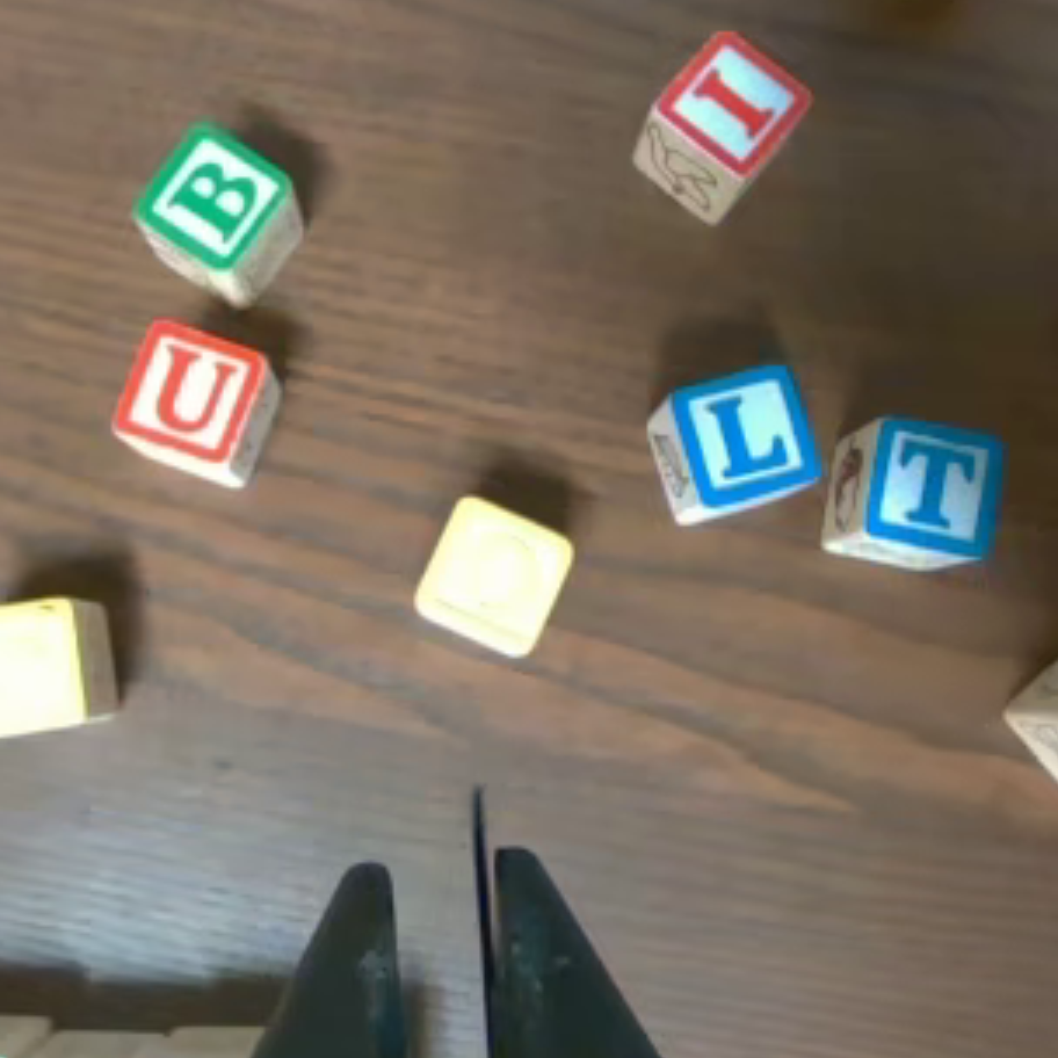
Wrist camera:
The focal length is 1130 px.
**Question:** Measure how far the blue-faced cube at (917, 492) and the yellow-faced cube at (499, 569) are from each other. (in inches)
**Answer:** 4 inches

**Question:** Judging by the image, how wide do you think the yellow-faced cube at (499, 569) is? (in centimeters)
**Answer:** 3 centimeters

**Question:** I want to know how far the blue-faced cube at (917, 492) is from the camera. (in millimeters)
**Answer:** 267 millimeters

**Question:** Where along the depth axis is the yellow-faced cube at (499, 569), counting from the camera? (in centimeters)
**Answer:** 27 centimeters

